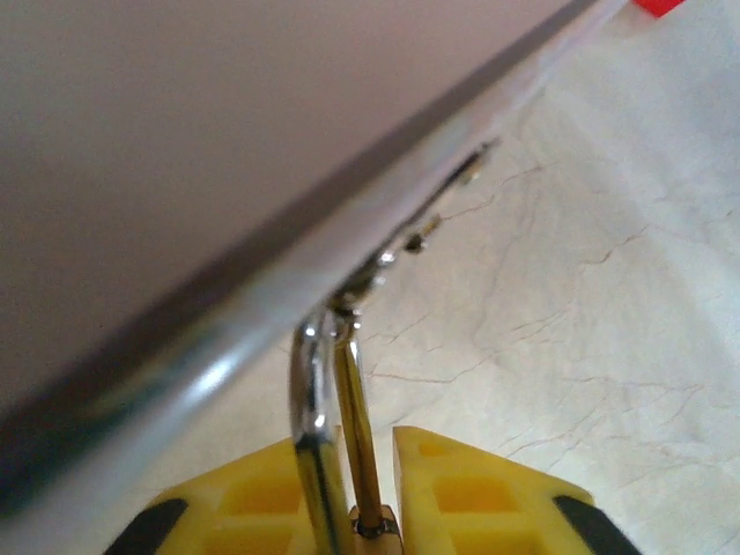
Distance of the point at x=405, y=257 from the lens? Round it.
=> The estimated depth of the point at x=405, y=257 from the camera is 15 centimeters.
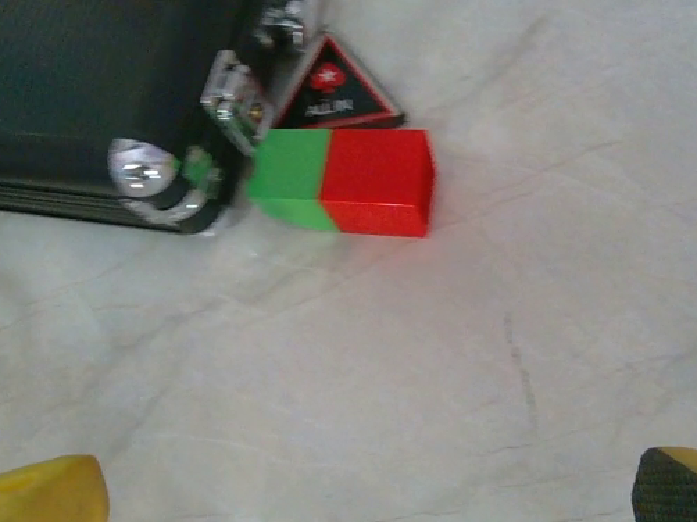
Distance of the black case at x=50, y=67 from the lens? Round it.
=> The estimated depth of the black case at x=50, y=67 from the camera is 21 centimeters.
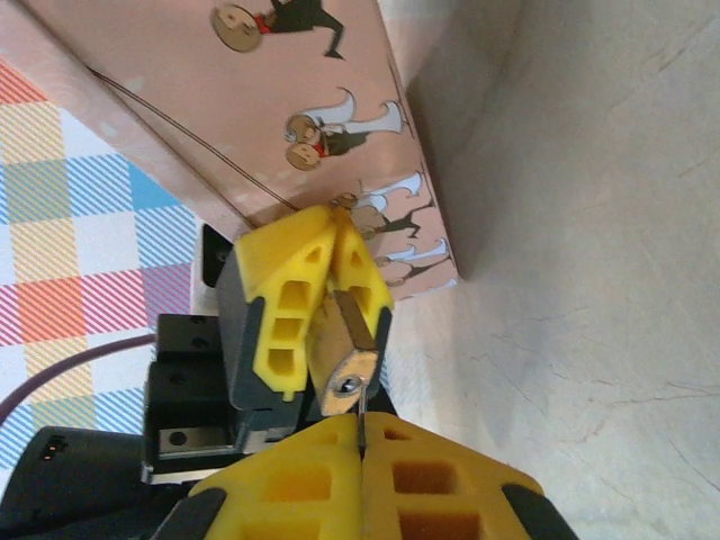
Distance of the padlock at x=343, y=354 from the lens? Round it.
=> The estimated depth of the padlock at x=343, y=354 from the camera is 12 centimeters.
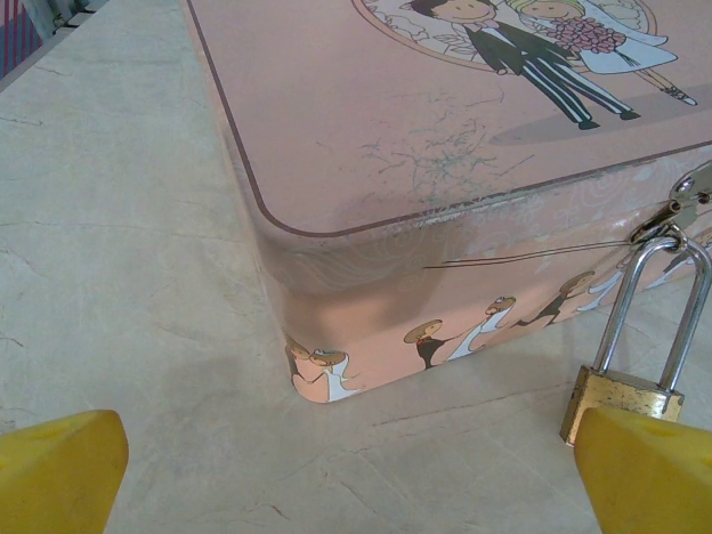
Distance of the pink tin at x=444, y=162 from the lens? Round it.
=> The estimated depth of the pink tin at x=444, y=162 from the camera is 11 centimeters.
